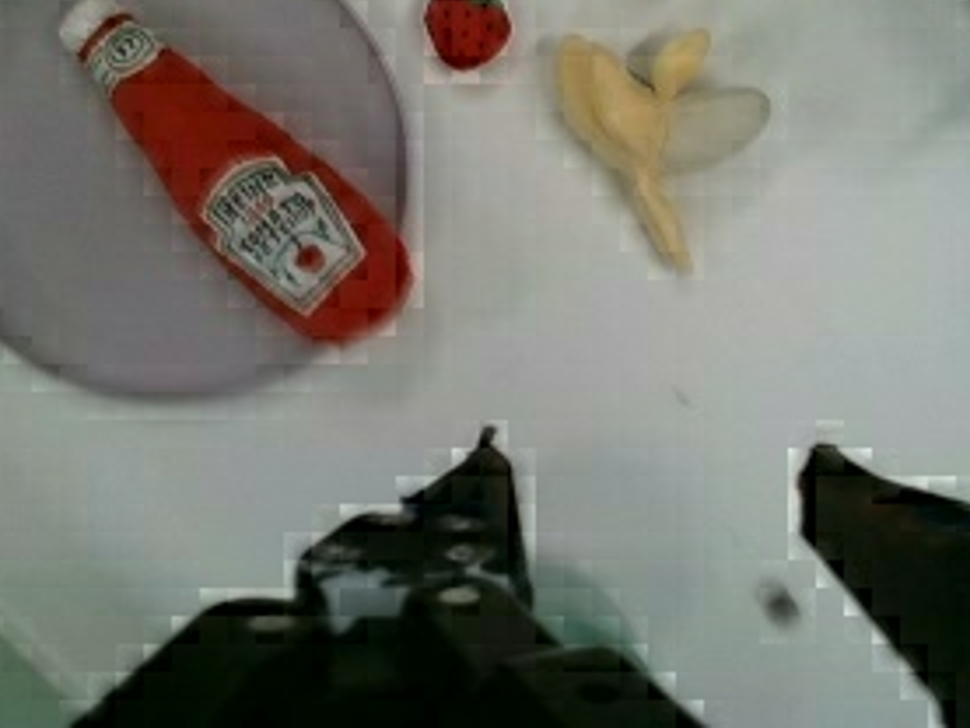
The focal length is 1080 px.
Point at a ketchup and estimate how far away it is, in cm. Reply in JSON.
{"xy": [236, 194], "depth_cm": 48.6}
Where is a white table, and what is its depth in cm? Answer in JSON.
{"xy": [747, 323], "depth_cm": 55.8}
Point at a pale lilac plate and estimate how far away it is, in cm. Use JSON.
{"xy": [47, 271], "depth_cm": 52.3}
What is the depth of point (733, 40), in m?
0.555
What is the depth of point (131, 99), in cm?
49.7
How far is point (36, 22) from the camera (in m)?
0.513
